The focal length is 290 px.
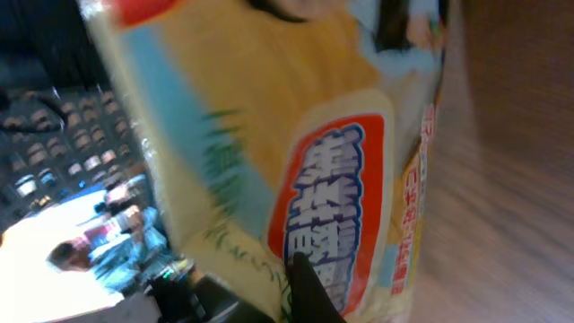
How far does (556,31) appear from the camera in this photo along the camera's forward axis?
98mm

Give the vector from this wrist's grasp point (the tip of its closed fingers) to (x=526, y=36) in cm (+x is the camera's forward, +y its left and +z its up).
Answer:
(0.9, -8.8, 8.0)

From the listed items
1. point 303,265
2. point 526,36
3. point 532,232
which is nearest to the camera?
point 303,265

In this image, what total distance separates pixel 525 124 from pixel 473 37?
4.0 centimetres

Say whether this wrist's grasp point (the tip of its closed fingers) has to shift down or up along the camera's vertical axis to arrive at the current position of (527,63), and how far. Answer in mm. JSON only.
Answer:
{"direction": "up", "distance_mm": 71}

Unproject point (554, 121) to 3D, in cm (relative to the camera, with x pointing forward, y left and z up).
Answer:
(10.7, -10.0, 1.4)

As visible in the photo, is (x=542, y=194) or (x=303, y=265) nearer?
(x=303, y=265)

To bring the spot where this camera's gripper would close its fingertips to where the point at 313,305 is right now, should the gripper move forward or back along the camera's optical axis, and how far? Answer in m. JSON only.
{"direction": "back", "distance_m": 0.034}

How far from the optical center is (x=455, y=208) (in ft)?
0.495

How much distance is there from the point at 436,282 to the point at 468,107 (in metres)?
0.112

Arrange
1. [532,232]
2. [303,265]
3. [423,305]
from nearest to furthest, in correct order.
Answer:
1. [303,265]
2. [532,232]
3. [423,305]

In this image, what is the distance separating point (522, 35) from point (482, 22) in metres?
0.015

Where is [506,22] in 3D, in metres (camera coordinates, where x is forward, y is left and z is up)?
(0.107, -0.083, 0.051)

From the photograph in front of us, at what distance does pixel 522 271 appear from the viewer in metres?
0.136

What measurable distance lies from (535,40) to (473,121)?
36 millimetres

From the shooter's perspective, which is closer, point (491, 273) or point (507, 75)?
point (507, 75)

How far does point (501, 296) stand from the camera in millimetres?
148

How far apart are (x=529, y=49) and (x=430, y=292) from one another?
0.492 feet

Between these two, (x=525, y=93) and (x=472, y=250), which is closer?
(x=525, y=93)

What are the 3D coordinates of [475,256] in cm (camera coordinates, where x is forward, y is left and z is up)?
(15.2, -10.1, -5.0)

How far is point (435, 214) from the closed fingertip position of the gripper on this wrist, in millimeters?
108

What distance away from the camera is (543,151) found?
0.370ft

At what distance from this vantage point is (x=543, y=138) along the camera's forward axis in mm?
111

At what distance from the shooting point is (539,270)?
0.425 ft

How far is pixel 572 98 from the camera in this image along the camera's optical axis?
0.331 feet

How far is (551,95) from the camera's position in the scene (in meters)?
0.105
